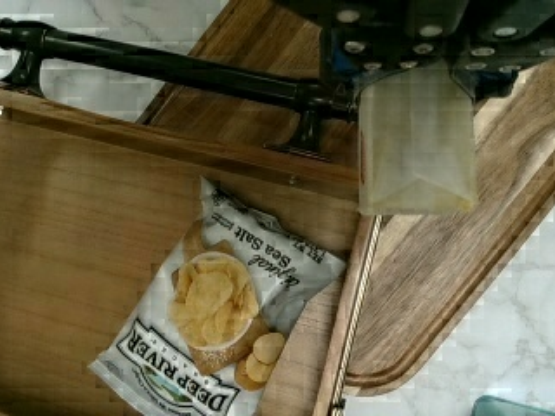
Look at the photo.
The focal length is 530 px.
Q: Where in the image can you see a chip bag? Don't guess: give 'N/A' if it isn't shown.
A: (219, 316)
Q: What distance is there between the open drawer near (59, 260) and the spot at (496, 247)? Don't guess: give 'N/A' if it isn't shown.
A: ~355 millimetres
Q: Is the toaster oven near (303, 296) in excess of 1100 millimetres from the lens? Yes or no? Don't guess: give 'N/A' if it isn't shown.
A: N/A
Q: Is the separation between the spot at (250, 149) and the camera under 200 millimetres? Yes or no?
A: No
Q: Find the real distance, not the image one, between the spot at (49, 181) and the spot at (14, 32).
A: ~121 millimetres
